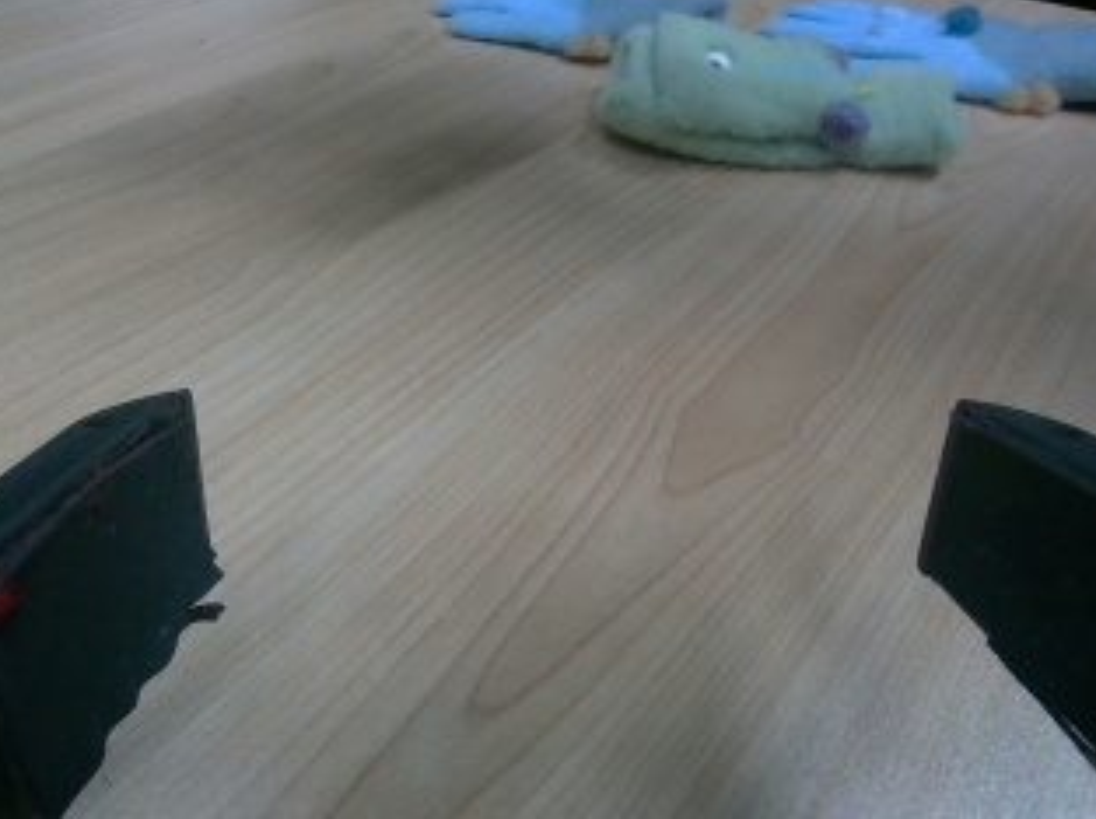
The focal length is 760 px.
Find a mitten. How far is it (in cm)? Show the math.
Pixel: (782, 99)
Edges: (609, 70), (956, 140)
Apparent span = √((956 − 609)² + (140 − 70)²) = 354 px
Real span ≈ 11.4 cm
Distance from the camera = focal length × real span ÷ apparent span = 760 × 11.4 ÷ 354 = 24.5 cm
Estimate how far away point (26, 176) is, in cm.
24.5
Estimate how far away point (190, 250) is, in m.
0.215
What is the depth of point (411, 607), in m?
0.135
